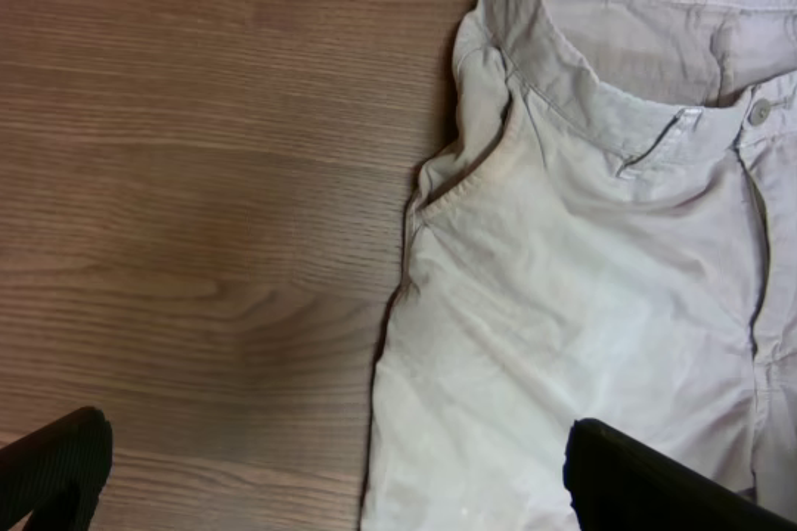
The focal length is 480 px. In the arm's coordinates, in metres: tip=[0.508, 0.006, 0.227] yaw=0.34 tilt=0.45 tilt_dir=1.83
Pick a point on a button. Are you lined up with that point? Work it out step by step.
Button: at (760, 111)
Where the gripper would land: (326, 314)
Offset right in the picture ≈ 0.301 m
Offset up in the picture ≈ 0.143 m
Picture right, in the arm's axes = (cos(yaw), sin(yaw)) = (cos(0.34), sin(0.34)) = (0.943, 0.333)
Picture up, in the arm's axes = (-sin(yaw), cos(yaw)) = (-0.333, 0.943)
Move = offset right * picture right + offset up * picture up = 0.301 * (0.943, 0.333) + 0.143 * (-0.333, 0.943) = (0.236, 0.235) m
Target = tip + move = (0.508, 0.006) + (0.236, 0.235) = (0.744, 0.241) m
Distance to move = sqrt(0.236^2 + 0.235^2) = 0.333 m
Lined up (within 0.02 m)? 0.333 >= 0.02, so no
